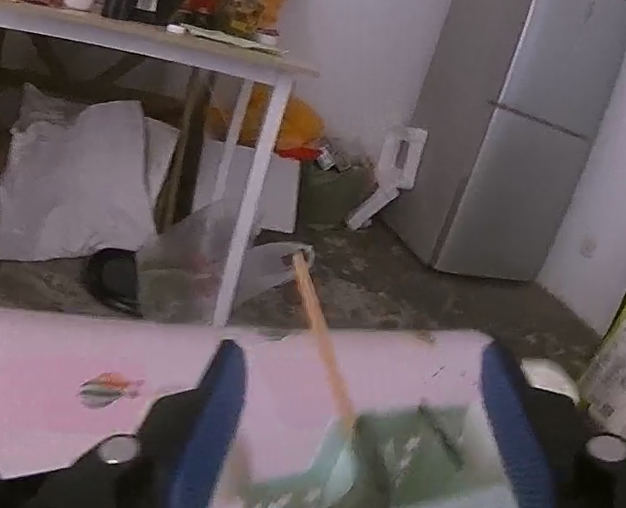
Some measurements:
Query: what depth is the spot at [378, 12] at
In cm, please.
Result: About 215.1 cm
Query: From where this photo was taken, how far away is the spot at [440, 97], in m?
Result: About 2.207 m
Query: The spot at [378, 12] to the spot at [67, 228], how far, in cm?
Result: About 160.9 cm
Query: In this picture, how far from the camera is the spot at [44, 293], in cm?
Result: About 127.1 cm
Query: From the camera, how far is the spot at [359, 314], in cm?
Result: About 170.1 cm
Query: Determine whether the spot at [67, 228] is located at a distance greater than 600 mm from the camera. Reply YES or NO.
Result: YES
